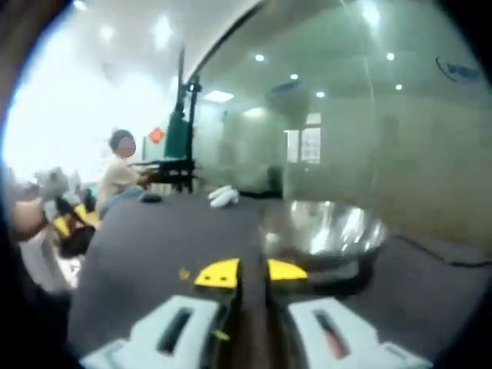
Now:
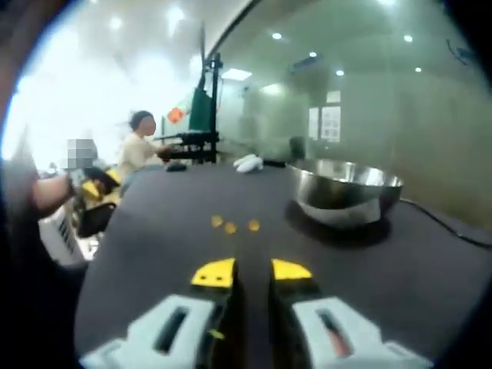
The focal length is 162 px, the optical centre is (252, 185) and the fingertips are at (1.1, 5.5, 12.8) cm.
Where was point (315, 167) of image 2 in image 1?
[289, 210]
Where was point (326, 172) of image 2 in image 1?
[301, 216]
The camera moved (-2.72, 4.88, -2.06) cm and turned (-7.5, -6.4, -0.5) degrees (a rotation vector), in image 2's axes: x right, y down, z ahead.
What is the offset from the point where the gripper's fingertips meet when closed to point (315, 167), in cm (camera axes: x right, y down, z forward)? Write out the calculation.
Same point in image 1: (289, 210)
Lens distortion: too large to triangulate
Depth ≈ 30.7 cm
Right of the camera ≈ 12.8 cm
Down from the camera ≈ -3.8 cm
Offset = (right, down, depth) - fingertips = (12.8, -3.8, 30.7) - (1.1, 5.5, 12.8) = (11.7, -9.3, 17.9) cm
Between the fingers? no
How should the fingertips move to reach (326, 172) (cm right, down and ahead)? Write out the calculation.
Same point in image 1: (301, 216)
Lens distortion: too large to triangulate
Depth ≈ 30.1 cm
Right of the camera ≈ 14.9 cm
Down from the camera ≈ -2.7 cm
Offset = (right, down, depth) - fingertips = (14.9, -2.7, 30.1) - (1.1, 5.5, 12.8) = (13.8, -8.2, 17.3) cm
Between the fingers? no
